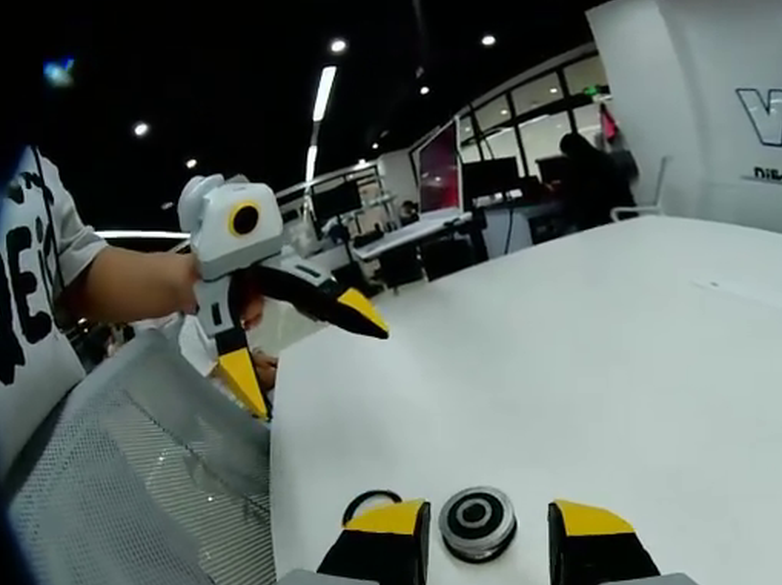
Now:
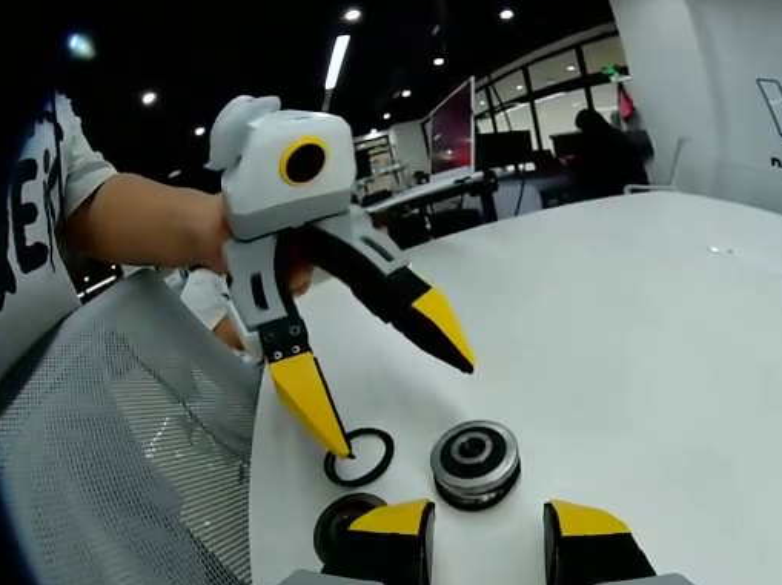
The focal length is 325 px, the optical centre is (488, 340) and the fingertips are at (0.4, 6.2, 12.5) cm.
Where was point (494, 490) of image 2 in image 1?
[494, 547]
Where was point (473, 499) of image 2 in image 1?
[476, 554]
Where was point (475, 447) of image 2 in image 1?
[477, 512]
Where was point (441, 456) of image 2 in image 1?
[448, 519]
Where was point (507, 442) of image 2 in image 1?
[504, 507]
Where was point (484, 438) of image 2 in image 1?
[484, 504]
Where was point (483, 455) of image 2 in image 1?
[483, 519]
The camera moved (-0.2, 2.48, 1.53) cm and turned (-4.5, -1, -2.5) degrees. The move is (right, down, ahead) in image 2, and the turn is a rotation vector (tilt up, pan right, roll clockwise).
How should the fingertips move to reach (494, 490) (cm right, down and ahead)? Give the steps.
In image 1: (494, 547)
Lens distortion: too large to triangulate
Estimated depth ≈ 13.2 cm
Right of the camera ≈ 0.2 cm
Down from the camera ≈ 6.6 cm
Offset = (right, down, depth) − fingertips = (0.2, 6.6, 13.2) − (0.4, 6.2, 12.5) = (-0.2, 0.4, 0.7) cm
Would closing now pinch that exact spot? maybe
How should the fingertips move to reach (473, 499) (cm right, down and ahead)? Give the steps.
In image 1: (476, 554)
Lens distortion: too large to triangulate
Estimated depth ≈ 13.2 cm
Right of the camera ≈ -0.7 cm
Down from the camera ≈ 7.1 cm
Offset = (right, down, depth) − fingertips = (-0.7, 7.1, 13.2) − (0.4, 6.2, 12.5) = (-1.1, 0.9, 0.7) cm
Would closing now pinch that exact spot? maybe
